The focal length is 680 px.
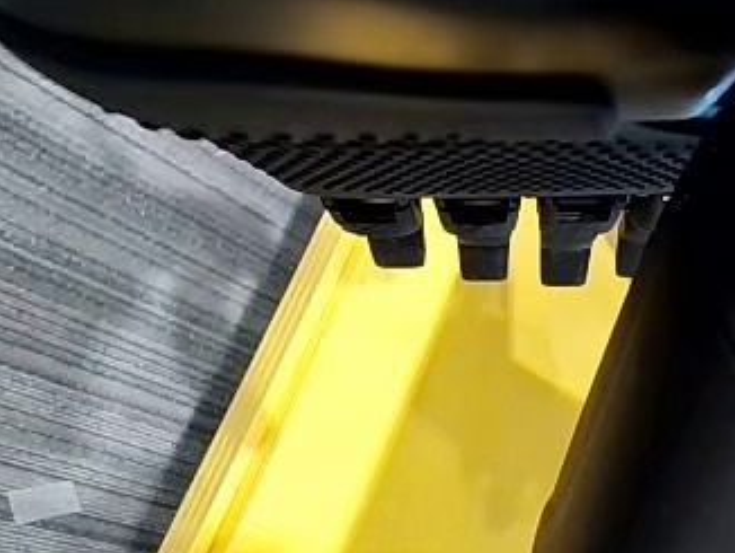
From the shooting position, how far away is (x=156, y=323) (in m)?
0.617

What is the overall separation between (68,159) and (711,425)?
599mm

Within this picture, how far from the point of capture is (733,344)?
2.20 inches

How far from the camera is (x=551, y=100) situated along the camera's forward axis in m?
0.062

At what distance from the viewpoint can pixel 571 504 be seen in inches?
3.12

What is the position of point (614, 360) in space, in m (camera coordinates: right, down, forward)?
(0.028, 0.009, 0.073)

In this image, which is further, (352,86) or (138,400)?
(138,400)

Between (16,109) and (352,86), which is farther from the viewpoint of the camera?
(16,109)

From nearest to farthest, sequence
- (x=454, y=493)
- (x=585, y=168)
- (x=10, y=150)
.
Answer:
(x=585, y=168) → (x=454, y=493) → (x=10, y=150)

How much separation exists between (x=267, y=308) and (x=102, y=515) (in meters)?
0.210

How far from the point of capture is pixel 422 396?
47.9 cm

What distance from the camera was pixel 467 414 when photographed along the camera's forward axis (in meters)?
0.494

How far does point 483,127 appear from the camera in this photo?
69mm

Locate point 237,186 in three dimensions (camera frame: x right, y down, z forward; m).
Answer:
(-0.108, -0.078, 0.648)

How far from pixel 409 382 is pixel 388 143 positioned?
40.5 cm

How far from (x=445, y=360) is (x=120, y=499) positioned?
29.9 centimetres

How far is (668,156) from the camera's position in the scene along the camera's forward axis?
0.075 meters

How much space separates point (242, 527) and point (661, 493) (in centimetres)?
40.1

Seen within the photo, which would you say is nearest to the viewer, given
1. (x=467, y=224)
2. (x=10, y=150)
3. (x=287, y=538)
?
(x=467, y=224)

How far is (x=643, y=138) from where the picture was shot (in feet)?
0.234

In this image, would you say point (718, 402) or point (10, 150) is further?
point (10, 150)

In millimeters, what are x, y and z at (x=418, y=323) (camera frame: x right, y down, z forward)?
(35, 32, 478)

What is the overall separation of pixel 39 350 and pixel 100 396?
0.176 ft
